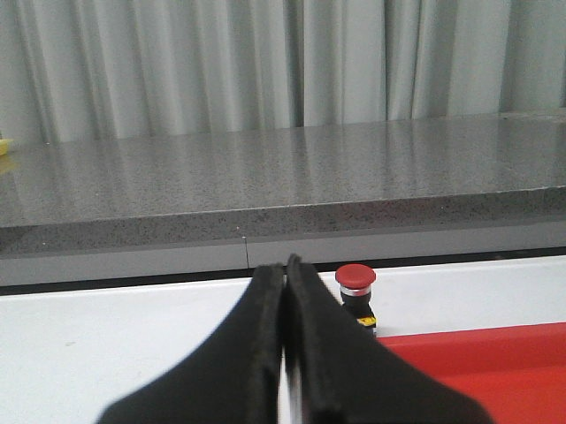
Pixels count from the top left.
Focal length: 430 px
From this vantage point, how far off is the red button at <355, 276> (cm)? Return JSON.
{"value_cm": 41.2}
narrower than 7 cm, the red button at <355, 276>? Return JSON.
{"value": true}
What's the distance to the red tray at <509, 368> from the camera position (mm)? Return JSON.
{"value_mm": 381}
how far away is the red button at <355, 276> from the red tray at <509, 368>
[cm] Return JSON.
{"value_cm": 15.2}
